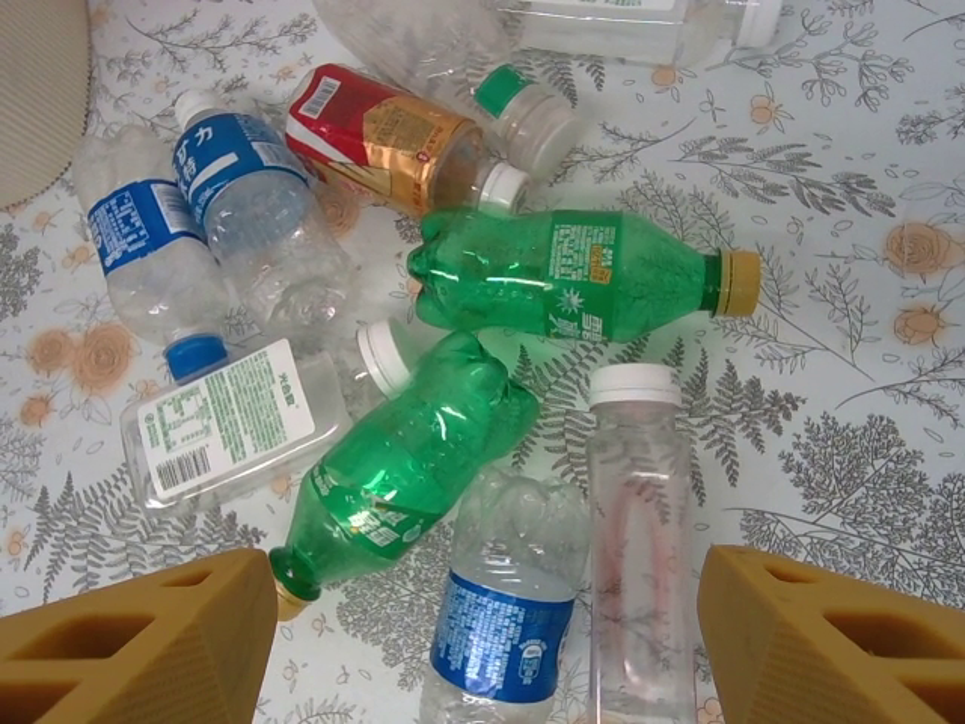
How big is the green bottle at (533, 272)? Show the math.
True size ≈ 15.9 cm
Edge pixels: (408, 267), (759, 283)
Size in pixels = sqrt((759 - 408)^2 + (283 - 267)^2) = 351 px
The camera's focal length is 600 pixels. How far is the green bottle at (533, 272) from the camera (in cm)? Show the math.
Distance from the camera = focal length * true size / size in pixels = 600 * 15.9 / 351 = 27.2 cm
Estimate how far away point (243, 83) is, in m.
0.399
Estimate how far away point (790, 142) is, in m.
0.312
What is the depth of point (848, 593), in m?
0.074
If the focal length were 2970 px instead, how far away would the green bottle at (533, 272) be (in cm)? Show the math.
Distance from the camera = focal length * true size / size in pixels = 2970 * 15.9 / 351 = 134.5 cm
